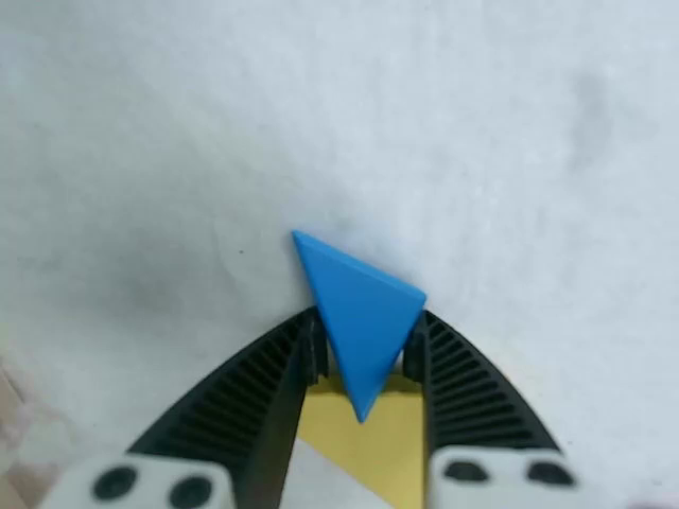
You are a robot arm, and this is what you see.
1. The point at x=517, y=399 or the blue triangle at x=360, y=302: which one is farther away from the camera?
The blue triangle at x=360, y=302.
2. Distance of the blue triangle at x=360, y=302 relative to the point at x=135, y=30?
7.4 centimetres.
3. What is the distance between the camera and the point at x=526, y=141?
10.3 centimetres.
